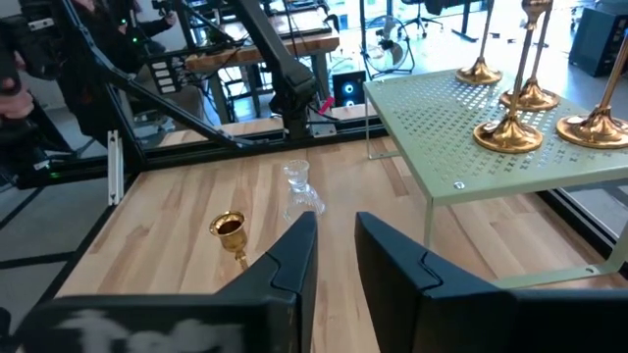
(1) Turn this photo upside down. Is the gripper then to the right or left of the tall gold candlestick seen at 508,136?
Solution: right
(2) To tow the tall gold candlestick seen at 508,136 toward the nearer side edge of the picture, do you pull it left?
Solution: no
